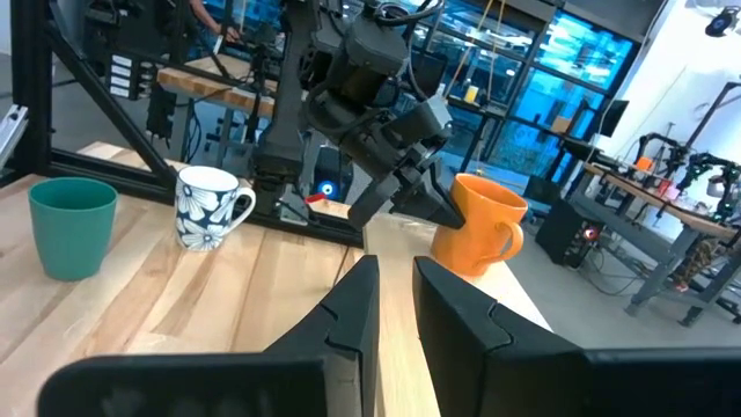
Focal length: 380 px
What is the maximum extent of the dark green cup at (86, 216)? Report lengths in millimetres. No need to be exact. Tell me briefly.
120 mm end to end.
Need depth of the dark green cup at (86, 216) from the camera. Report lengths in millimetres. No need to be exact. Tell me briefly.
Estimated at 393 mm.
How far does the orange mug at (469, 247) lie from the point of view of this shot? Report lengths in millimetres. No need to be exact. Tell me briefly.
About 435 mm from the camera.
